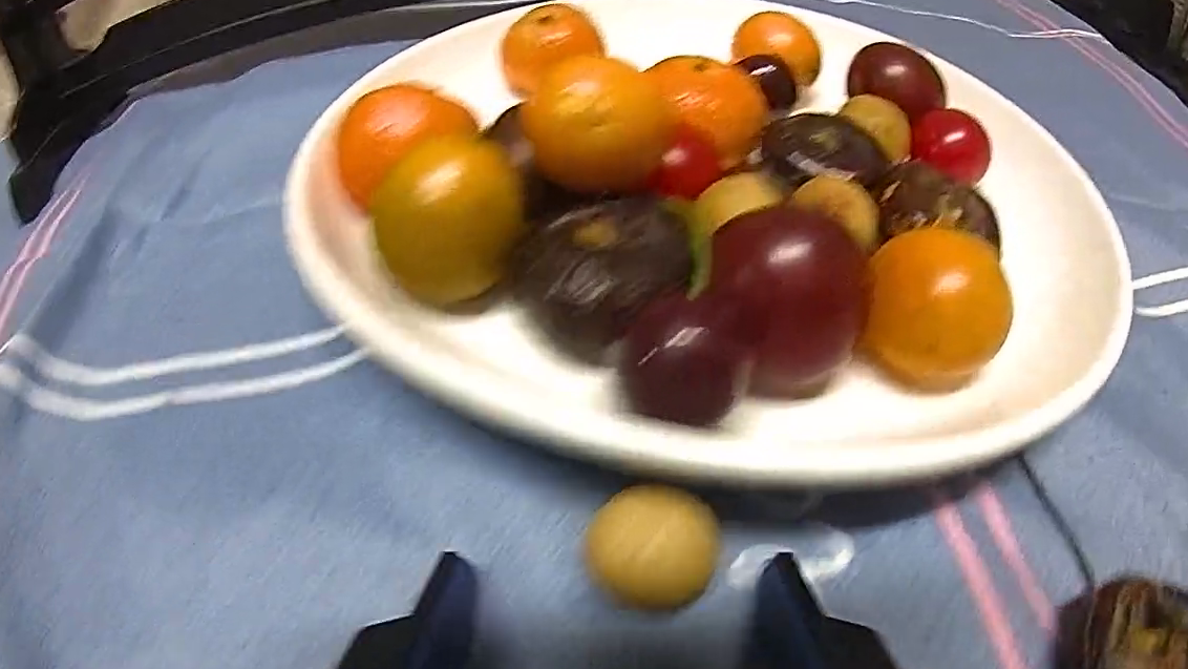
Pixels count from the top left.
Looking at the small yellow-green fruit, how wide is it?
a. 6.7 cm
b. 4.0 cm
c. 2.5 cm
d. 11.0 cm

c

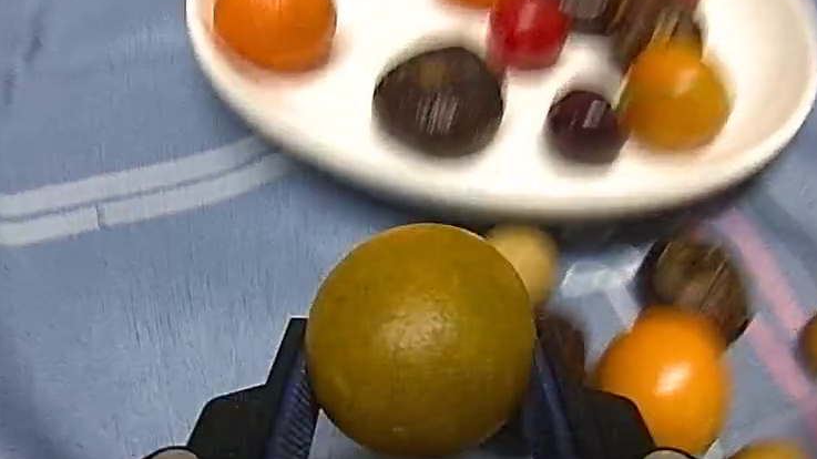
Looking at the round green-yellow orange, how wide is it?
a. 7.1 cm
b. 3.6 cm

b

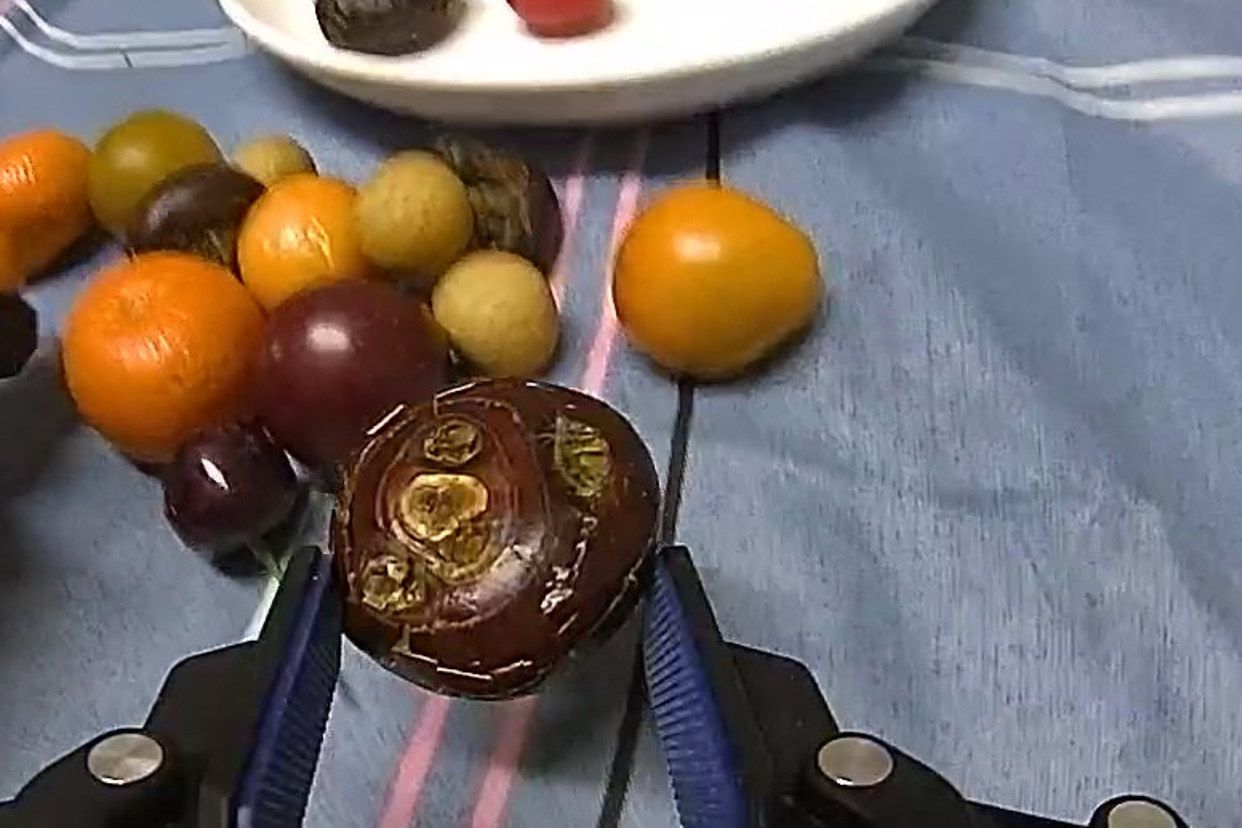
Looking at the dark brown fruit, how wide is it?
a. 3.7 cm
b. 2.2 cm
c. 11.1 cm
d. 6.4 cm

a

